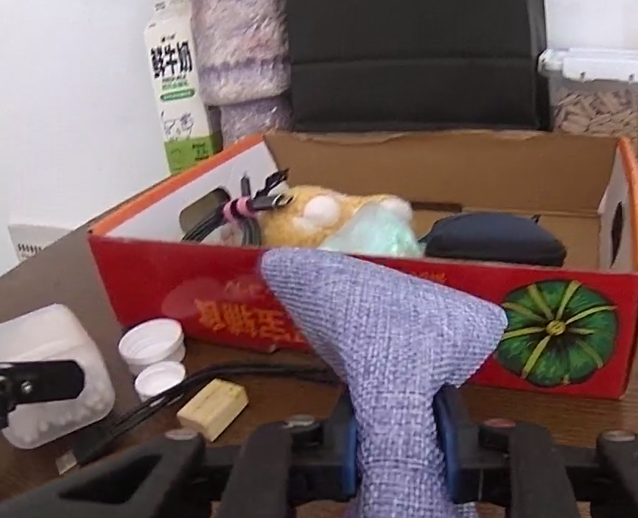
By my estimate, pixel (29, 112) is 99.9 cm from the camera.
Of pixel (342, 464) and pixel (389, 202), the one sitting further away is pixel (389, 202).
Pixel (284, 108) has a depth from the camera of 60.4 cm.
